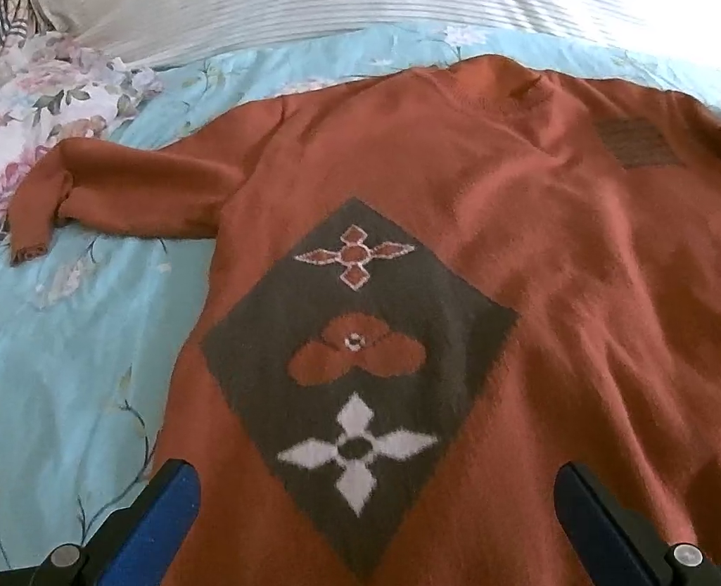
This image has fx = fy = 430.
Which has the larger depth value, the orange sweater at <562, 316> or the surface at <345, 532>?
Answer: the orange sweater at <562, 316>
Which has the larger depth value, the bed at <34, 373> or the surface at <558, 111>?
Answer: the surface at <558, 111>
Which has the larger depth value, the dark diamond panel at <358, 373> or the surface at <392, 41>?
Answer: the surface at <392, 41>
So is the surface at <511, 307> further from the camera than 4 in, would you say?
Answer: yes
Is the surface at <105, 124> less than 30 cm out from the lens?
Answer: no
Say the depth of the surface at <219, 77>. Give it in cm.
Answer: Roughly 51.5 cm.
